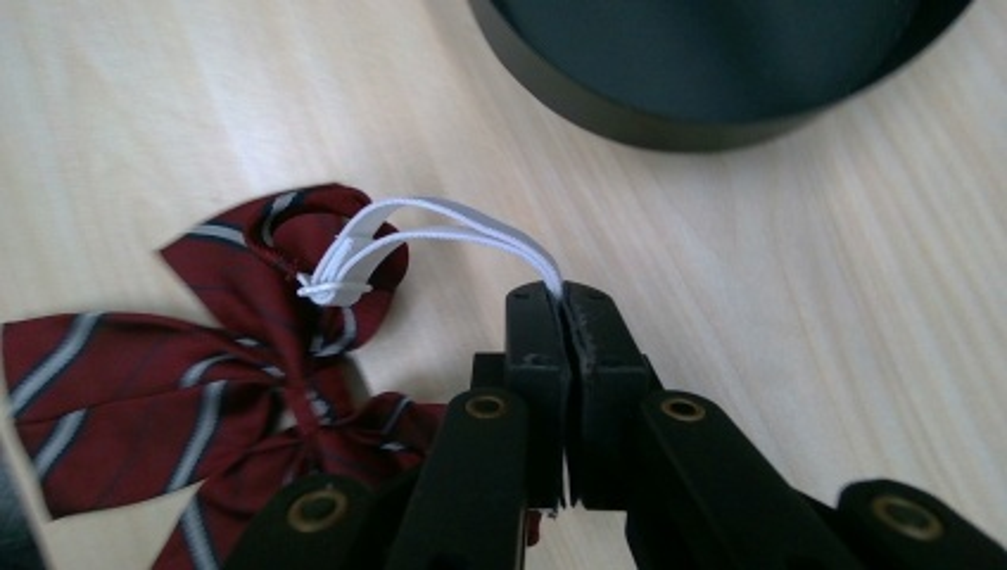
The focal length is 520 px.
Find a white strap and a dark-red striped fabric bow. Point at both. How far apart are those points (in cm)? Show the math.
White strap: at (333, 286), depth: about 14.6 cm
Dark-red striped fabric bow: at (153, 397), depth: about 16.0 cm
Gap in the image plane: about 7.1 cm
Depth gap = 16.0 - 14.6 = 1.4 cm
Total distance = sqrt(gap in the image plane^2 + depth gap^2) = sqrt(7.1^2 + 1.4^2) = 7.2 cm
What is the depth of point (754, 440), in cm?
16.1
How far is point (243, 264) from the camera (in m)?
0.153
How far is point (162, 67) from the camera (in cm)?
16.7
